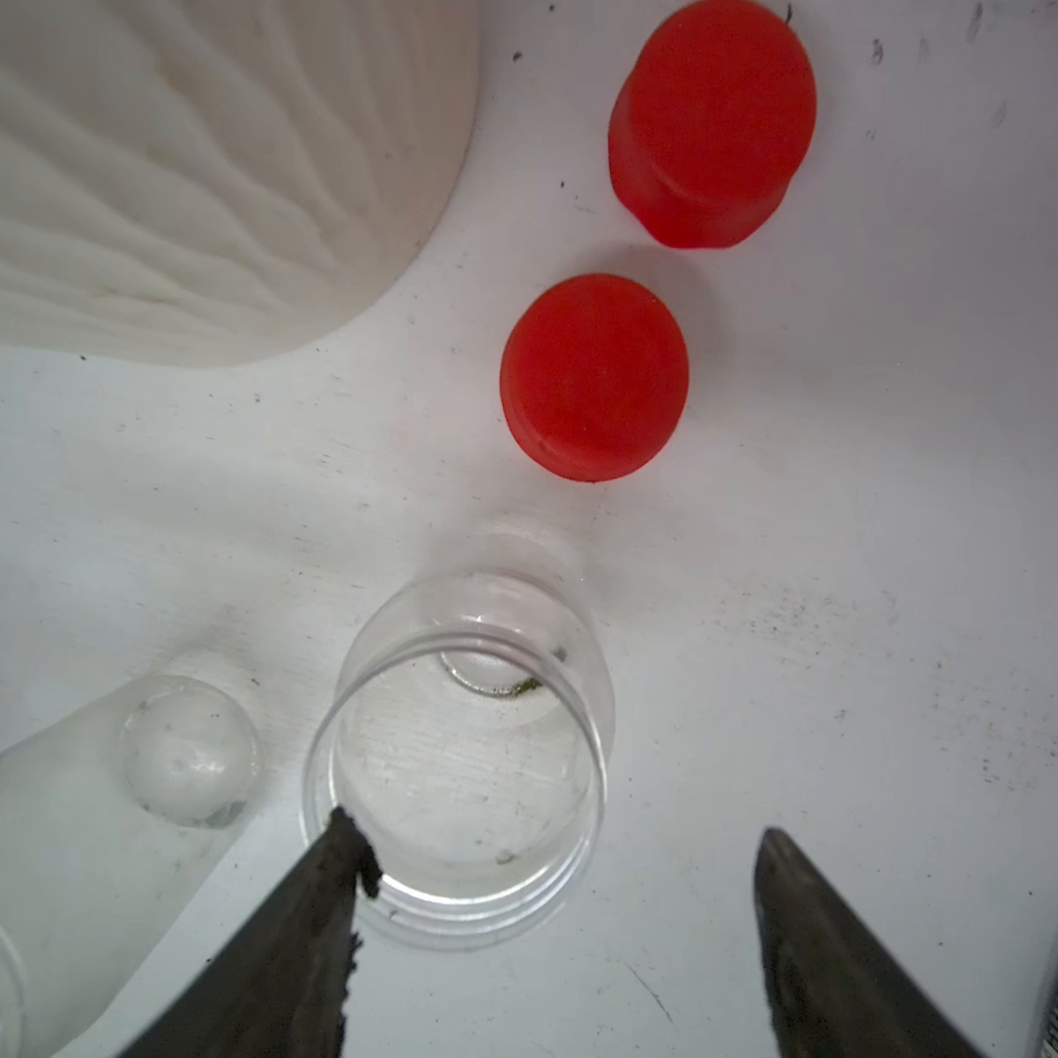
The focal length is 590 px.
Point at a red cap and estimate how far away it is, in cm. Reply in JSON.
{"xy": [715, 115], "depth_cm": 19.9}
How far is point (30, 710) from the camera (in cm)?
24.1
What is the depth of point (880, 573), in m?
0.247
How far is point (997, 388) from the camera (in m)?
0.241
